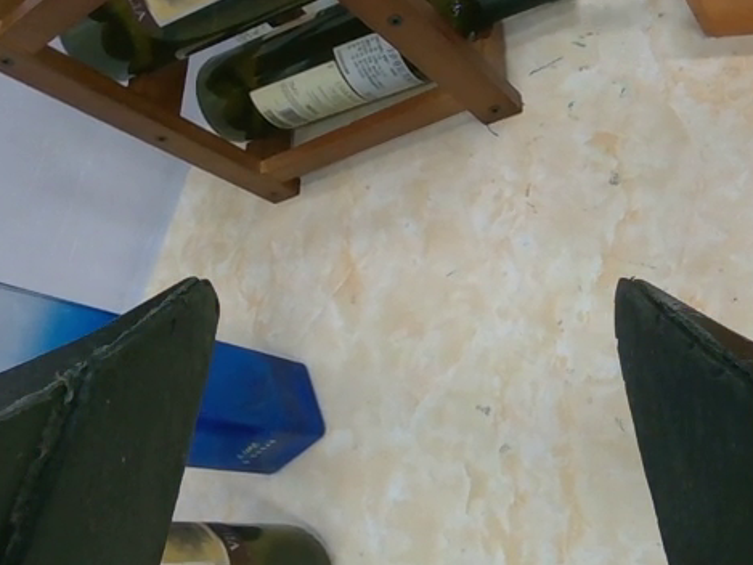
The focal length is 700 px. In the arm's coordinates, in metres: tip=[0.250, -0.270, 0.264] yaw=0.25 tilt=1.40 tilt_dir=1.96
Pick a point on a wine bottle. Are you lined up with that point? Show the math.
Wine bottle: at (318, 68)
Where the gripper would land if lowered straight down: (740, 447)
Error right in the picture: about -0.206 m
Error up in the picture: about 0.264 m
Picture right, in the arm's axes = (cos(yaw), sin(yaw)) = (cos(0.25), sin(0.25)) = (0.969, 0.247)
Picture up, in the arm's axes = (-sin(yaw), cos(yaw)) = (-0.247, 0.969)
Move = error right * picture right + error up * picture up = -0.206 * (0.969, 0.247) + 0.264 * (-0.247, 0.969) = (-0.265, 0.205) m
Target = tip + move = (0.250, -0.270) + (-0.265, 0.205) = (-0.015, -0.065) m
Length of the move = sqrt((-0.265)^2 + 0.205^2) = 0.335 m
Lined up (within 0.02 m)? 0.335 >= 0.02, so no
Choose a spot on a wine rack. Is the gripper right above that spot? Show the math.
Wine rack: at (2, 24)
Where the gripper would land if lowered straight down: (740, 447)
Error right in the picture: about -0.272 m
Error up in the picture: about 0.214 m
Picture right, in the arm's axes = (cos(yaw), sin(yaw)) = (cos(0.25), sin(0.25)) = (0.969, 0.247)
Picture up, in the arm's axes = (-sin(yaw), cos(yaw)) = (-0.247, 0.969)
Move = error right * picture right + error up * picture up = -0.272 * (0.969, 0.247) + 0.214 * (-0.247, 0.969) = (-0.316, 0.140) m
Target = tip + move = (0.250, -0.270) + (-0.316, 0.140) = (-0.066, -0.130) m
Length of the move = sqrt((-0.316)^2 + 0.140^2) = 0.346 m
Lined up (within 0.02 m)? 0.346 >= 0.02, so no
